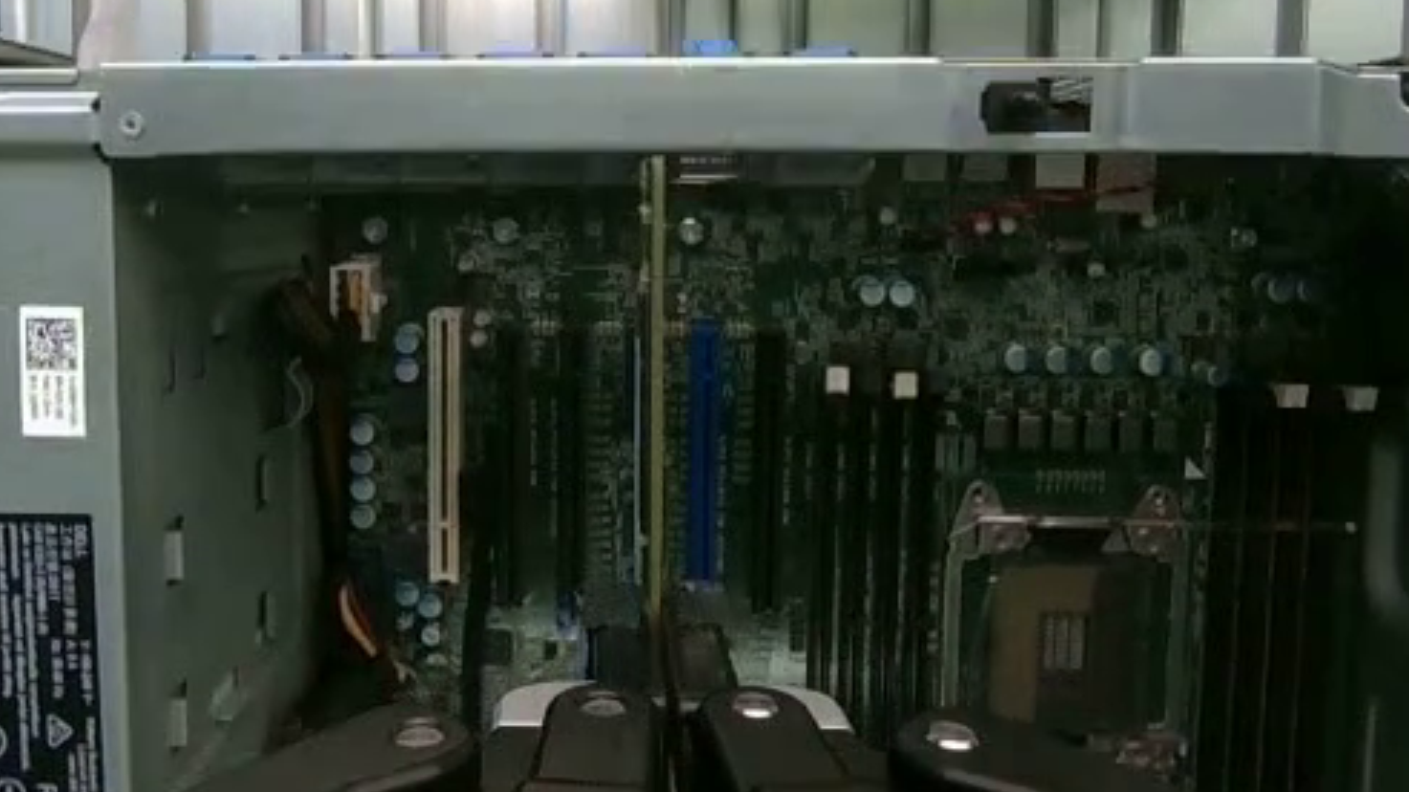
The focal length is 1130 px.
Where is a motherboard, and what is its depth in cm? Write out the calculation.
Position in the image: (968, 429)
Opposite edges: (347, 451), (1339, 490)
Size in the image = sqrt((1339 - 347)^2 + (490 - 451)^2) = 993 px
Physical size ≈ 31.3 cm
Distance = focal length * physical size / size in the image = 1130 * 31.3 / 993 = 35.6 cm
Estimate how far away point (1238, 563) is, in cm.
35.4
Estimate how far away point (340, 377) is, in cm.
35.3
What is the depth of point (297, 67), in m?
0.21
